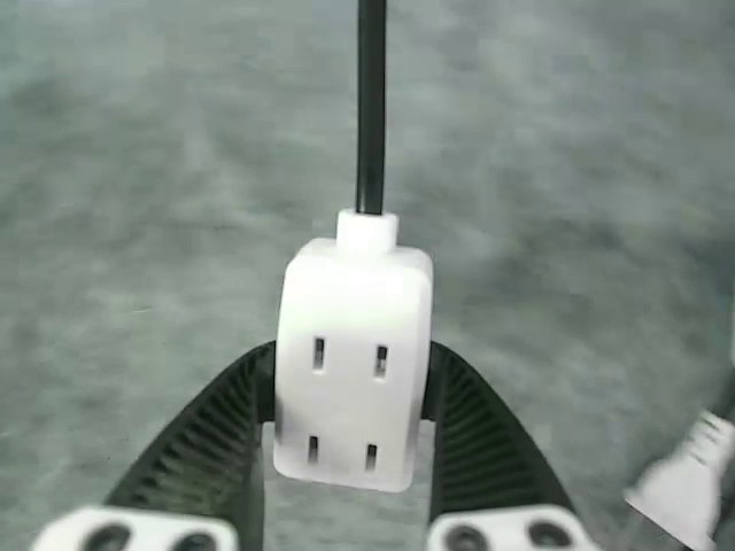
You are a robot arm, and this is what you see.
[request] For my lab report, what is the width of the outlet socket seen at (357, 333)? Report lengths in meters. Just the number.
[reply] 0.031
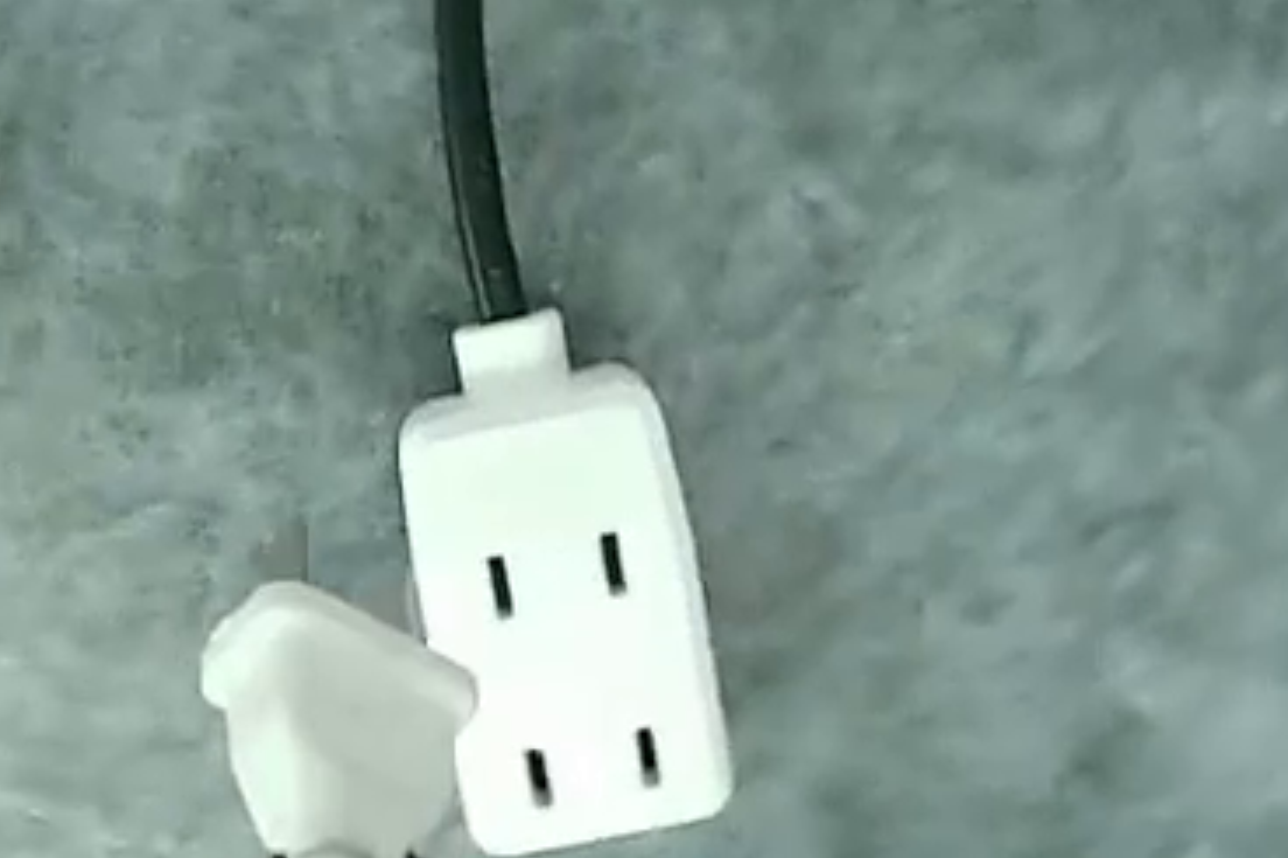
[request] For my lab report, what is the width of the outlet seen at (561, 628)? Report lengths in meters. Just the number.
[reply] 0.030
